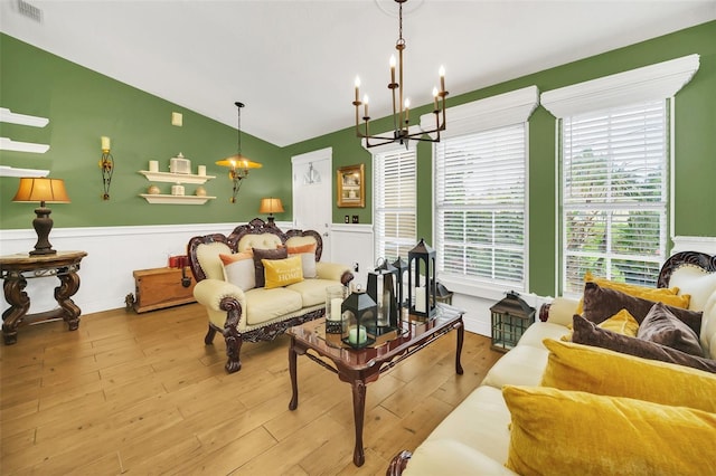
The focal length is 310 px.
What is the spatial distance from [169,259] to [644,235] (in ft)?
17.4

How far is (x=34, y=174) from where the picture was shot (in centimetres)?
360

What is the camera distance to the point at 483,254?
10.8 feet

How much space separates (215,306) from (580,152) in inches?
131

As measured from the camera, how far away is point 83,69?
3.89 m

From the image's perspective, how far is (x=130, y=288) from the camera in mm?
4305

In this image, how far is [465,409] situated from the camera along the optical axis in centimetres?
128

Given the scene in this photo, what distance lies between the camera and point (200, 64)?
351 centimetres

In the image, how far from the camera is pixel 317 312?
10.3ft

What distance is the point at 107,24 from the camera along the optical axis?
3053 mm

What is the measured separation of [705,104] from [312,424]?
3390 millimetres

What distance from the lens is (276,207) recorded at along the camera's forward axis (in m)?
5.41

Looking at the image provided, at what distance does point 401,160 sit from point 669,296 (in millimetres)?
2909

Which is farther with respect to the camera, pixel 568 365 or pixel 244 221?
pixel 244 221

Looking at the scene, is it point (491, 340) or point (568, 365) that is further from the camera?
point (491, 340)

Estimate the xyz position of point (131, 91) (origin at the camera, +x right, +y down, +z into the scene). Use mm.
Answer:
(-3120, -2026, 4258)

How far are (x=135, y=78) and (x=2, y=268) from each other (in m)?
2.68

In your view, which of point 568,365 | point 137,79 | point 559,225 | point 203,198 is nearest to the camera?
point 568,365

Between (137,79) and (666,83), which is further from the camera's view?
(137,79)

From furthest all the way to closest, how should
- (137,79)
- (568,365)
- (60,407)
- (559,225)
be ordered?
(137,79), (559,225), (60,407), (568,365)

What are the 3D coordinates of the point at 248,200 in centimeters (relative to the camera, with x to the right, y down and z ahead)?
(-197, -68, 557)

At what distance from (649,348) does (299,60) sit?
11.2ft

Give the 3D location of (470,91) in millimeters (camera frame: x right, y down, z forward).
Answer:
(1186, -1552, 3262)
